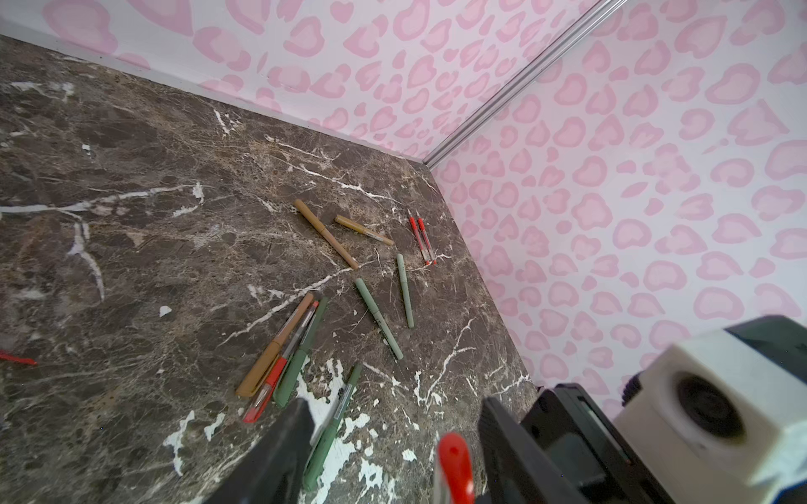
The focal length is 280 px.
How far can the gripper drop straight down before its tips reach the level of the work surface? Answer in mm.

248

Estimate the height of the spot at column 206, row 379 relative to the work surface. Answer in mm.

0

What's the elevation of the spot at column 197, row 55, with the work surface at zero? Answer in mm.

28

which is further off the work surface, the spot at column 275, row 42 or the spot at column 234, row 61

spot at column 275, row 42

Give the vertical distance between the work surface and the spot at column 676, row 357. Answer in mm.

321

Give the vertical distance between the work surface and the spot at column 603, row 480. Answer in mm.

274

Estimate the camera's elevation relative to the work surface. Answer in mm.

325

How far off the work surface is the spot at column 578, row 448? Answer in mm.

269

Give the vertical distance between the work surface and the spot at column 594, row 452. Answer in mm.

274

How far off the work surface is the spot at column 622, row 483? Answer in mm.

281

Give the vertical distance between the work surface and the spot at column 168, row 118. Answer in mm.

0

